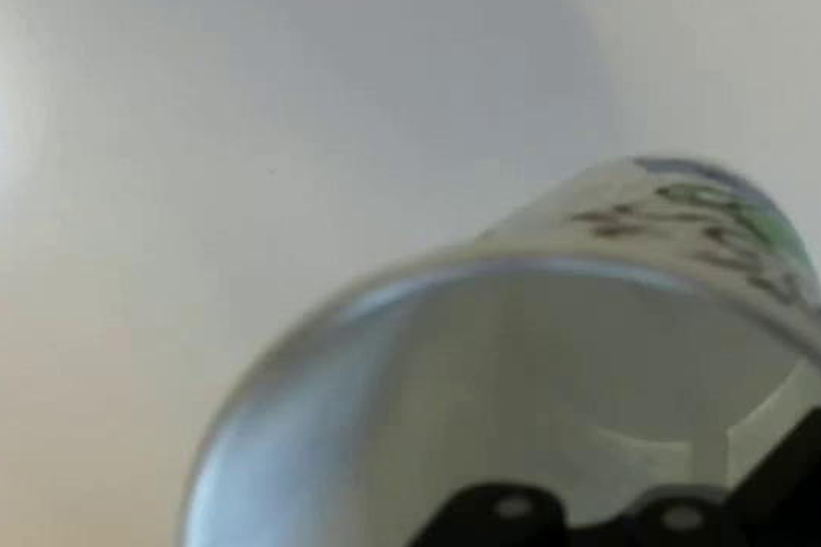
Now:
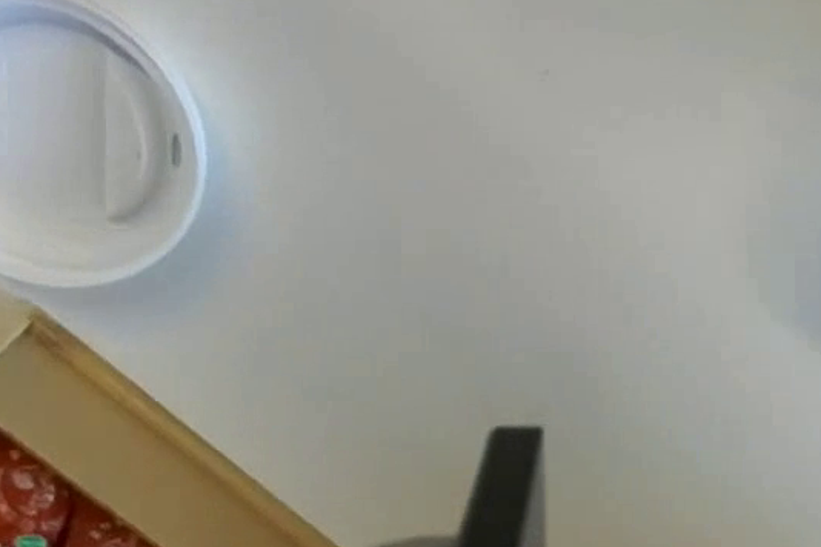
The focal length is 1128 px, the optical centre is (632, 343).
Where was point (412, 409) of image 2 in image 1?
[89, 457]
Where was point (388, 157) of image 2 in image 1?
[117, 199]
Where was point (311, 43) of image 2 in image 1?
[75, 68]
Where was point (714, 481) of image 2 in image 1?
out of view
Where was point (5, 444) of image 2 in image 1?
out of view
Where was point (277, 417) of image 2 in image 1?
out of view
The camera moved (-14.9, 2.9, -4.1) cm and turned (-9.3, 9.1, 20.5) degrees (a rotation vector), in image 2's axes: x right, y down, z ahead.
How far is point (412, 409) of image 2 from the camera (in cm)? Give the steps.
In image 1: (89, 457)
Lens distortion: small
Without the rotation = (89, 457) rotated by (9.3, -9.1, -20.5) degrees = (-86, 509)
Parallax in x = -86 − 412 = -498 px
Pixels from centre = -86 − 632 = -718 px
Depth = (focal length × move right − pixels from centre × move ahead) ÷ parallax = (1128 × (-14.9) − (-718) × (-4.1)) ÷ (-498) = (-16807.2 − 2943.8) ÷ (-498) = -19751 ÷ (-498) = 39.7 cm
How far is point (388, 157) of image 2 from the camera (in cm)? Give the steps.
In image 1: (117, 199)
Lens distortion: small
Without the rotation = (117, 199) rotated by (9.3, -9.1, -20.5) degrees = (-185, 238)
Parallax in x = -185 − 388 = -573 px
Pixels from centre = -185 − 632 = -817 px
Depth = (focal length × move right − pixels from centre × move ahead) ÷ parallax = (1128 × (-14.9) − (-817) × (-4.1)) ÷ (-573) = (-16807.2 − 3349.7) ÷ (-573) = -20156.9 ÷ (-573) = 35.2 cm
